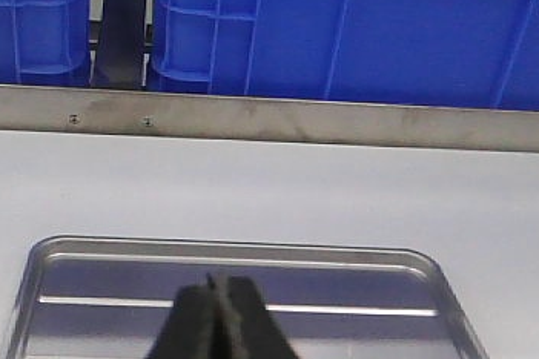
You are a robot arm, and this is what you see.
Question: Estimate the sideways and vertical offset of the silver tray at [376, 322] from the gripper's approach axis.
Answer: Move 8.9 cm right and 16.8 cm down.

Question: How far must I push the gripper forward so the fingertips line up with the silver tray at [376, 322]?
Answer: Around 24.9 cm forward.

